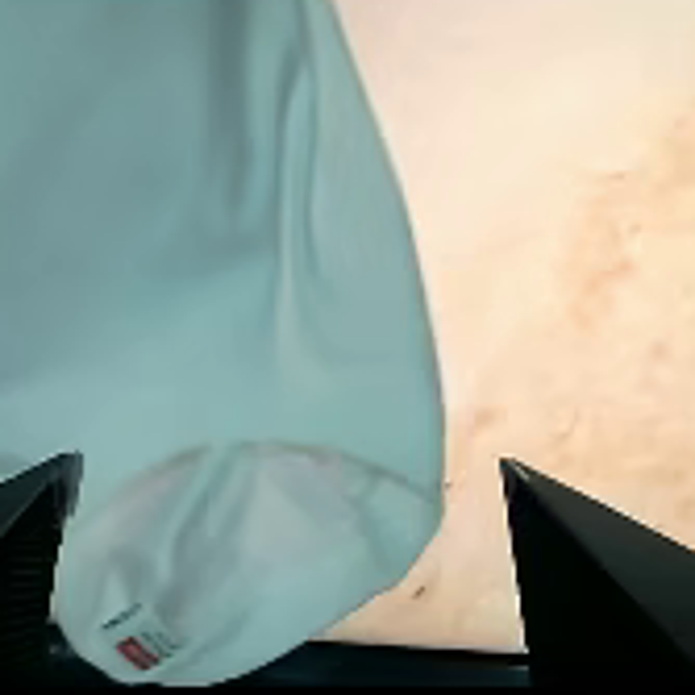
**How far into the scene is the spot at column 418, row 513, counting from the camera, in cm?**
34 cm.

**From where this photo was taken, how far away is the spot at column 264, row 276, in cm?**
34 cm.

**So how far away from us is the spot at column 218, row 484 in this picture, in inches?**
14 in.

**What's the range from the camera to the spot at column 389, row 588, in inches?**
14 in.

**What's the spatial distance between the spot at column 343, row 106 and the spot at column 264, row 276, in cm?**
7 cm.

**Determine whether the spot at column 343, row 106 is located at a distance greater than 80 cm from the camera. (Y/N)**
N.

